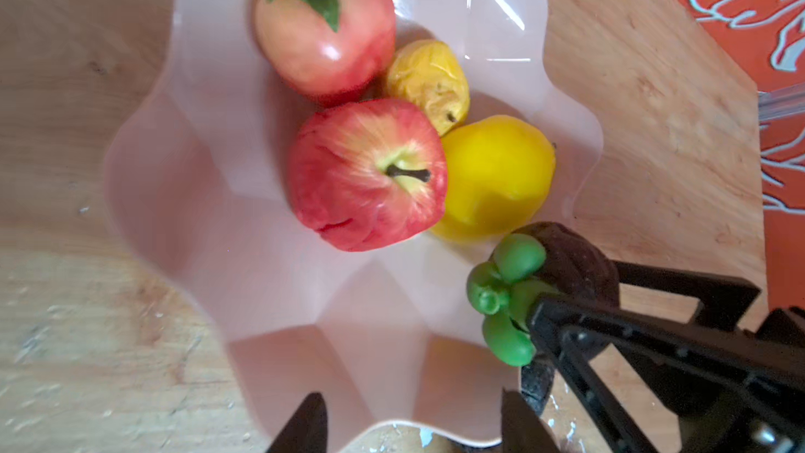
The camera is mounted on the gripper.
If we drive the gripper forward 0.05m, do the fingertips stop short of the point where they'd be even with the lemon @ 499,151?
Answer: yes
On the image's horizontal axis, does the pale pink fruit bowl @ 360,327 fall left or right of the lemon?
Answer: left
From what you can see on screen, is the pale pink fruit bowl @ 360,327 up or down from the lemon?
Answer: down
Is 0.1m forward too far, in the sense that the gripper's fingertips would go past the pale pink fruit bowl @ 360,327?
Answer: yes
